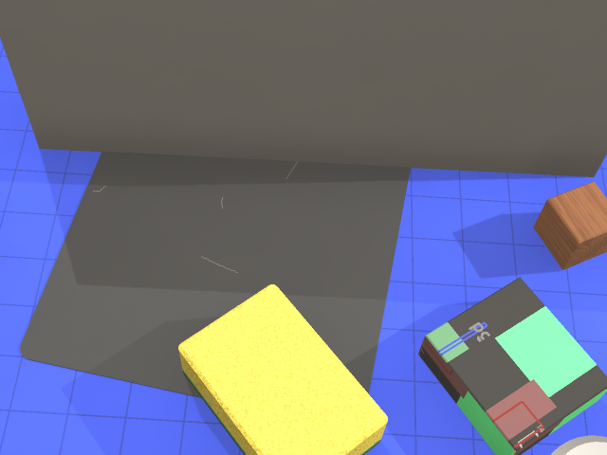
Looking through the camera, the sponge located at x=279, y=383 is about 0.48 m away.
Looking through the camera, the box located at x=512, y=369 is about 0.50 m away.
Looking through the camera, the block located at x=575, y=225 is about 0.54 m away.
Looking through the camera, point x=8, y=98 is about 0.62 m away.
Looking through the camera, point x=302, y=203 is about 0.59 m away.
Looking through the camera, point x=403, y=163 is about 0.60 m away.
